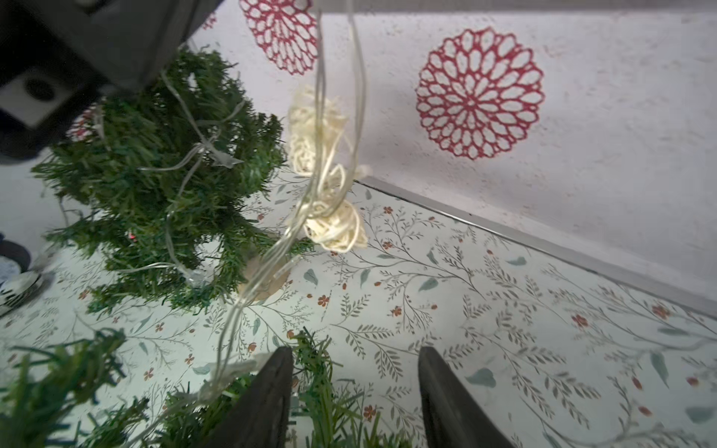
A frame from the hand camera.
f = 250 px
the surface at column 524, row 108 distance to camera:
0.323 metres
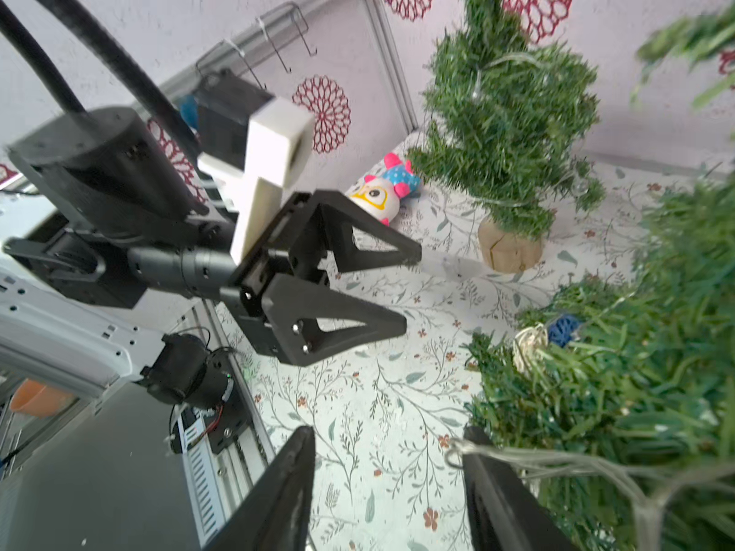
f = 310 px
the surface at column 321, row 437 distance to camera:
0.453 metres
